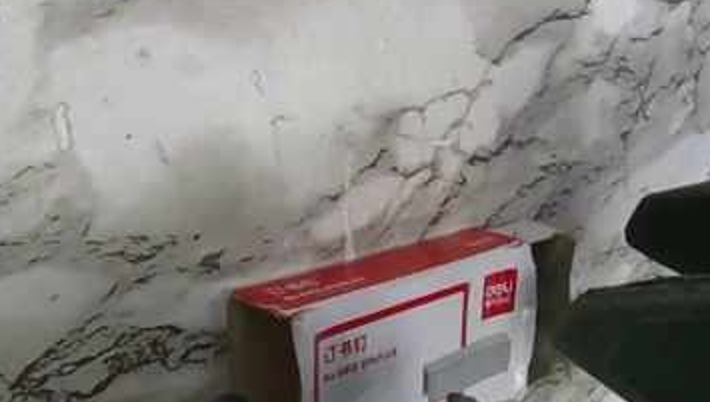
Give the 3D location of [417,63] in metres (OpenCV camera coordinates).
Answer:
(0.013, -0.027, 0.176)

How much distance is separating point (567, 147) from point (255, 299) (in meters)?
0.10

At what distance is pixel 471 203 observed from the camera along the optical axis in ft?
0.64

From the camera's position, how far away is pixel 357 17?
6.41 inches

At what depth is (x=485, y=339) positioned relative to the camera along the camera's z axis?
0.585 feet

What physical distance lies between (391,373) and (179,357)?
0.130 feet

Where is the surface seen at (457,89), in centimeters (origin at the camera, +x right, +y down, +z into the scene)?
(2.2, -2.3, 18.6)

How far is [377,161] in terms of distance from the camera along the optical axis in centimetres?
17.2

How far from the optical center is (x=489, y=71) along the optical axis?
0.19m

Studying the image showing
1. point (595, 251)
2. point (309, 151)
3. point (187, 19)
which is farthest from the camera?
point (595, 251)

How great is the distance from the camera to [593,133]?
0.23 m

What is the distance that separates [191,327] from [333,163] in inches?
1.61

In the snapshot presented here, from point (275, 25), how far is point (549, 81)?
0.269ft

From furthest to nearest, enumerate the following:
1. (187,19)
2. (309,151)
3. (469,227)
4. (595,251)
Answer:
(595,251) > (469,227) > (309,151) > (187,19)

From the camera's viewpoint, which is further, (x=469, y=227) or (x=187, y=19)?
(x=469, y=227)

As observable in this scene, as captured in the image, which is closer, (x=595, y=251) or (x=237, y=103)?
(x=237, y=103)

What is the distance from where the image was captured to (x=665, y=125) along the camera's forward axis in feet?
0.82

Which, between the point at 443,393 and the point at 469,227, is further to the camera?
the point at 469,227

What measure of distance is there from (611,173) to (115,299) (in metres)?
0.15

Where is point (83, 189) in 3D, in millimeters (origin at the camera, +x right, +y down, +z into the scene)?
(-40, -2, 131)

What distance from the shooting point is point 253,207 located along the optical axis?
0.502 ft

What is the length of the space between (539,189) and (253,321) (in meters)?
0.09

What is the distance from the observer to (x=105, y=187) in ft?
0.44
